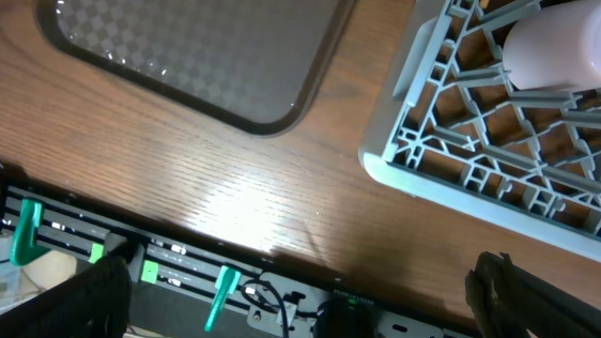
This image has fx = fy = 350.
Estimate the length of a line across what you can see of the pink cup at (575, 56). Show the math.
Physical span ≈ 6.5 cm
Endpoints: (566, 3), (581, 90)
Span in the image = √((581 - 566)² + (90 - 3)²) = 88 px
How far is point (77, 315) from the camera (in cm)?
7.4
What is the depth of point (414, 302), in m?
0.381
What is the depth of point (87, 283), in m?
0.077
